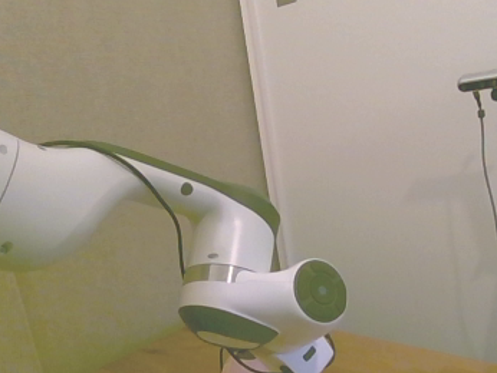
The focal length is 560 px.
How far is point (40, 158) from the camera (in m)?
0.46
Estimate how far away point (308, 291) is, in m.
0.58
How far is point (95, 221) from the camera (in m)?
0.49
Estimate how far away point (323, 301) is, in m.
0.59
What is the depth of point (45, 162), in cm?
45.8
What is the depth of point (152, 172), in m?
0.56
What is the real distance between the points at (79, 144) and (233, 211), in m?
0.17
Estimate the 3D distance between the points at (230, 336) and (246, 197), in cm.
15.5
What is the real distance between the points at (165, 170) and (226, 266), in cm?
11.7
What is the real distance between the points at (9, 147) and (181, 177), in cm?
17.7
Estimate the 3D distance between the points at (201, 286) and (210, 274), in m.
0.01
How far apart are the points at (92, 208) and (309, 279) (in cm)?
22.3
